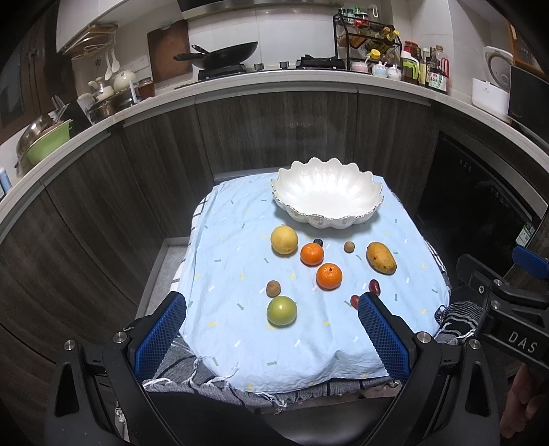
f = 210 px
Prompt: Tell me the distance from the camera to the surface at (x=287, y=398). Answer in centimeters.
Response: 27.3

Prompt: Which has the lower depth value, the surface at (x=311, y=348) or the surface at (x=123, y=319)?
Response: surface at (x=311, y=348)

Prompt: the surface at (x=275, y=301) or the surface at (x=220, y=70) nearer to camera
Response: surface at (x=275, y=301)

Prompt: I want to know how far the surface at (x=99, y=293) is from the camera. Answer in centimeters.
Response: 54.6

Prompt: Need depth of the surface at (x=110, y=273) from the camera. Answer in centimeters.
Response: 62.4

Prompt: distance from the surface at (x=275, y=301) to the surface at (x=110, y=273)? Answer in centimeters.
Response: 69.8

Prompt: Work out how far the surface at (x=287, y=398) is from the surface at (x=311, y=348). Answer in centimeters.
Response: 10.8

